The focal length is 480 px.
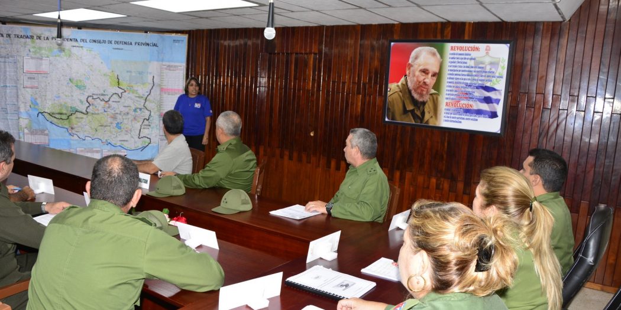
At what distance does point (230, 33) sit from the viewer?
6805mm

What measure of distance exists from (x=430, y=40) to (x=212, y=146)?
3.63 meters

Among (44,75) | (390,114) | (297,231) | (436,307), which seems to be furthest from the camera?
(44,75)

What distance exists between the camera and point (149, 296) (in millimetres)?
2719

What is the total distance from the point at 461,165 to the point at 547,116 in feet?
3.04

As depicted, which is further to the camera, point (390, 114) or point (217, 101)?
point (217, 101)

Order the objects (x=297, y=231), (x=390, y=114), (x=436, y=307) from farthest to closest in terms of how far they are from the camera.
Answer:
(x=390, y=114) → (x=297, y=231) → (x=436, y=307)

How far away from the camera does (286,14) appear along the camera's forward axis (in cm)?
498

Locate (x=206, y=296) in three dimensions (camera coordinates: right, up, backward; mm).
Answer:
(-412, -563, -1907)

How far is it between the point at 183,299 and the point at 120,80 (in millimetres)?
5464

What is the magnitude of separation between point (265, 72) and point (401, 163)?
2341 mm

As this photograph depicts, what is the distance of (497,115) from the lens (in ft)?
15.3

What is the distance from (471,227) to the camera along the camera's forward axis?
125 centimetres

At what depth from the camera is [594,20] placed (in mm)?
4160

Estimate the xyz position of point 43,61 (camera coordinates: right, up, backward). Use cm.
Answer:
(-347, 122, -625)

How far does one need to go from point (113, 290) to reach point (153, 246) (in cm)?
21

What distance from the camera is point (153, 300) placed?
2715 mm

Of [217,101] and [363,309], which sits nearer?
[363,309]

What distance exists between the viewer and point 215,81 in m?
7.10

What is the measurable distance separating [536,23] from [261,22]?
3.01 meters

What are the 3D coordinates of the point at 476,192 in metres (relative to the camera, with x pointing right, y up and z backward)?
(0.76, -0.17, -2.20)

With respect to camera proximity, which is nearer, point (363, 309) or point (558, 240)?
point (363, 309)

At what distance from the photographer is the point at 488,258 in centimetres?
124
